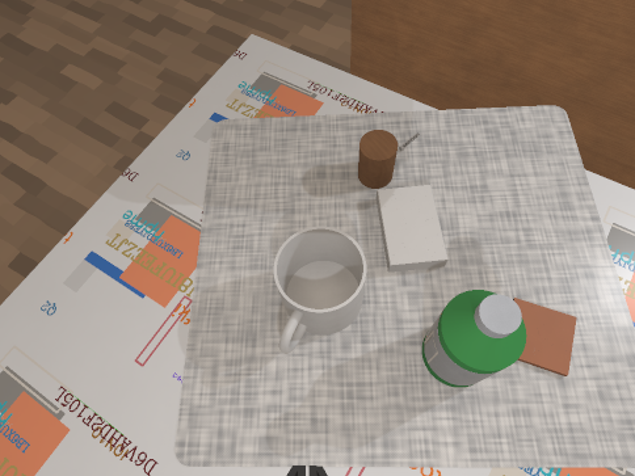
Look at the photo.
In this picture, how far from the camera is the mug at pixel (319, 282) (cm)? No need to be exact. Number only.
49
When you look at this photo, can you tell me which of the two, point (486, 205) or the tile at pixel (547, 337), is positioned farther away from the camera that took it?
point (486, 205)
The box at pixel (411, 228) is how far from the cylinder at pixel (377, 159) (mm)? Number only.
86
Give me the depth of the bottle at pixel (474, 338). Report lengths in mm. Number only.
340
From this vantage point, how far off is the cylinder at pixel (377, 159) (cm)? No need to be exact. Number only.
49
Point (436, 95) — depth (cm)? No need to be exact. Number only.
102
